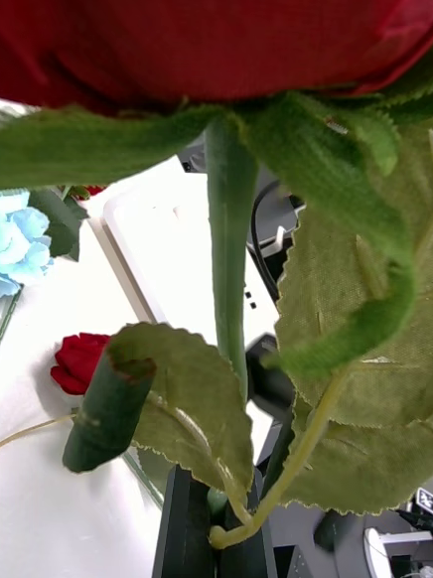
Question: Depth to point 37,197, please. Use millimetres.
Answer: 389 mm

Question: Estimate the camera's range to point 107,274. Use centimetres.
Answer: 58.3 cm

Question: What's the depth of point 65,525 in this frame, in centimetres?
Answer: 38.6 cm

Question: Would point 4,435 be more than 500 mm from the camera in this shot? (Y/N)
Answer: N

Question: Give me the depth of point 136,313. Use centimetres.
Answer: 60.6 cm

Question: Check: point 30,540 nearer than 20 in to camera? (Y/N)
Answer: Y

